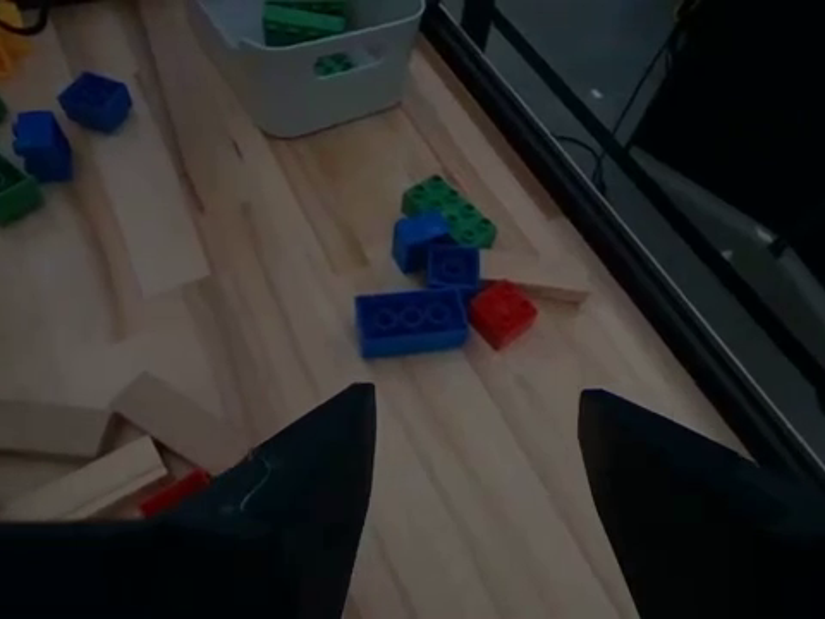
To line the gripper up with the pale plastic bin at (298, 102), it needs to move 4.1 inches left.
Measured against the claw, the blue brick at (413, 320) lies left.
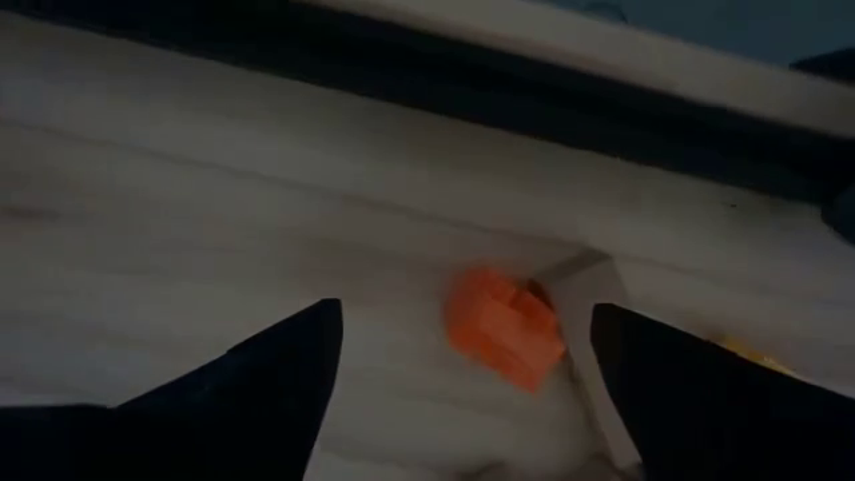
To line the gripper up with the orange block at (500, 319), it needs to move 0.4 inches right.
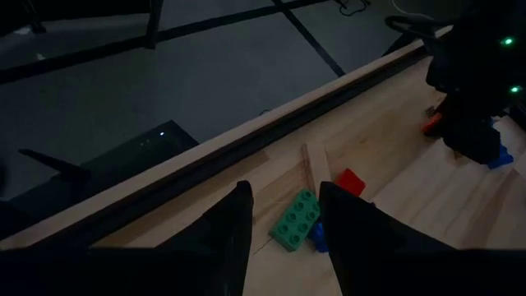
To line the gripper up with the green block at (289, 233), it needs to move 0.6 inches right.
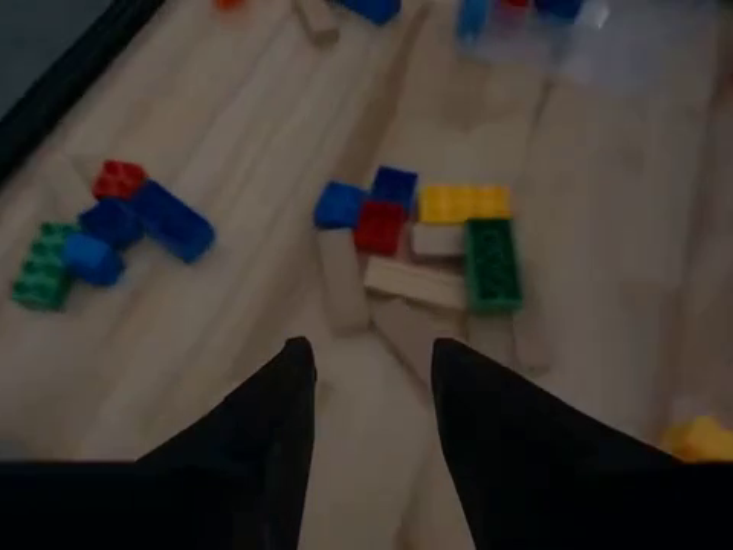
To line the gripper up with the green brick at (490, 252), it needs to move 3.7 inches right.
